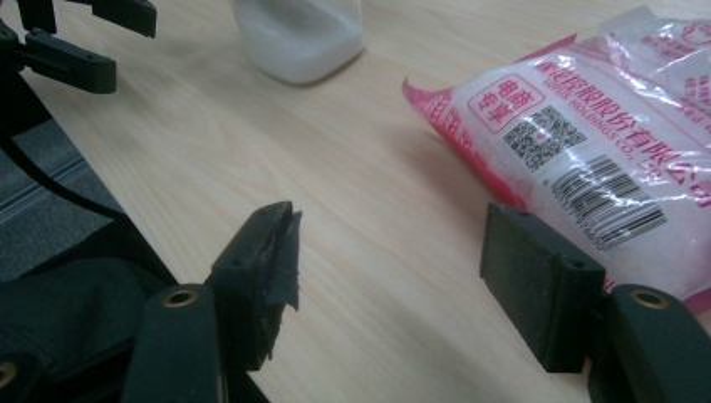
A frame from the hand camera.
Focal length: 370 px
the barcode at pixel 607,200 camera distance - 116 mm
range to the container at pixel 304,37 - 228 mm
the point at 326,324 distance to camera - 147 mm
less depth (the point at 41,79 vs the point at 267,308) - The point at 267,308
